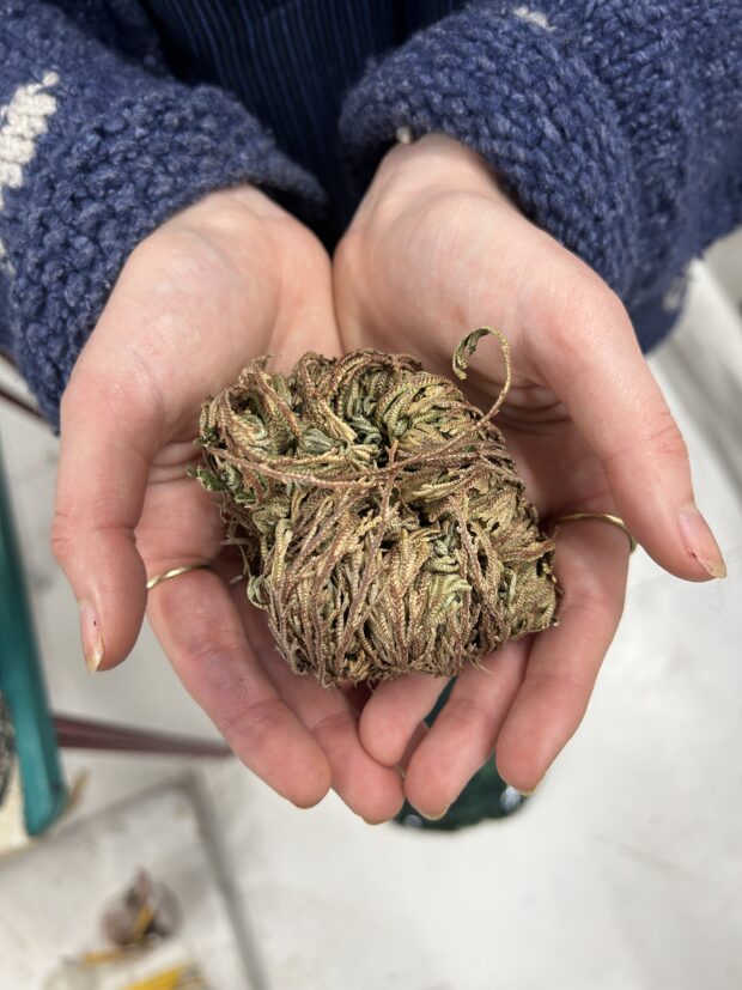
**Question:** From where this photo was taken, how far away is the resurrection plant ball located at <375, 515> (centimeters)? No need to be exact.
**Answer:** 27 centimeters

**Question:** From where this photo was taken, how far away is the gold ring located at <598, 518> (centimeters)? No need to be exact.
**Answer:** 30 centimeters

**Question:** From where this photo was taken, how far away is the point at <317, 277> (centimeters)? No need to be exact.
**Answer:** 33 centimeters

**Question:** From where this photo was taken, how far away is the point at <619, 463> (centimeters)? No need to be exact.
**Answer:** 26 centimeters

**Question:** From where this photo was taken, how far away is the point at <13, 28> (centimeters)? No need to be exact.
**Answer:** 31 centimeters

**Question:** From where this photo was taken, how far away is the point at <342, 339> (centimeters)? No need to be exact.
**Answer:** 33 centimeters

